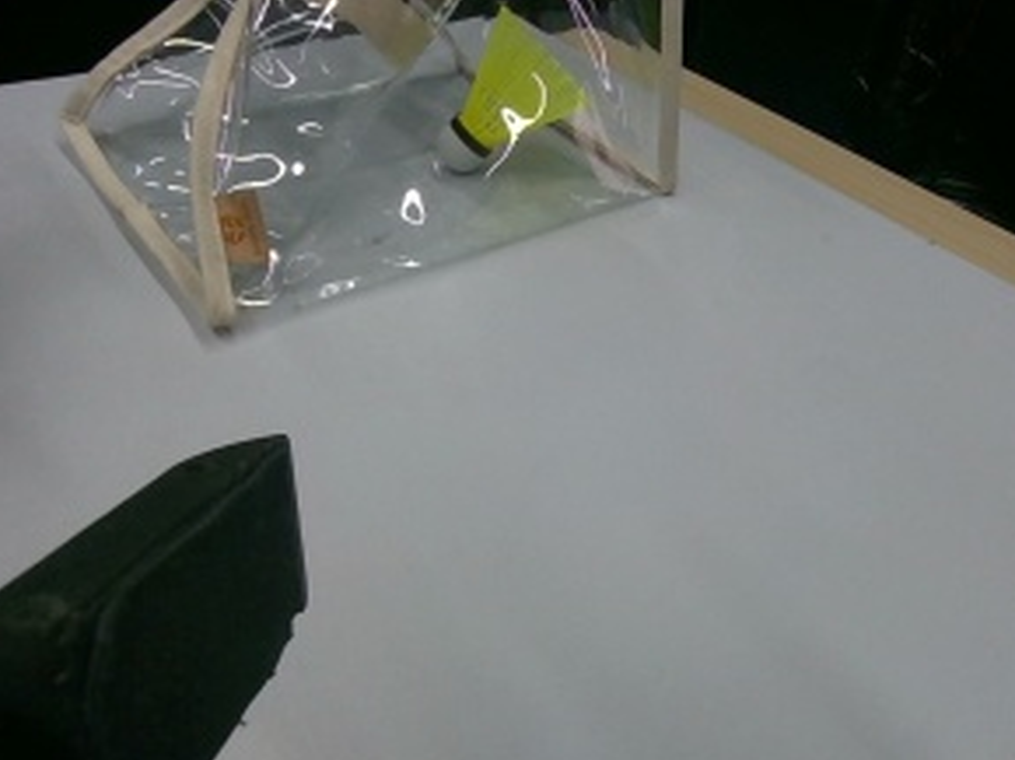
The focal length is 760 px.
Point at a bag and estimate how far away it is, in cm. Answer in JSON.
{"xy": [330, 141], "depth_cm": 41.8}
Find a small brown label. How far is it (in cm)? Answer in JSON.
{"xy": [236, 204], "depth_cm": 31.2}
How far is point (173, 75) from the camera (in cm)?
39.4
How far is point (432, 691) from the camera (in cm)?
20.8
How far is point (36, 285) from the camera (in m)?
0.316
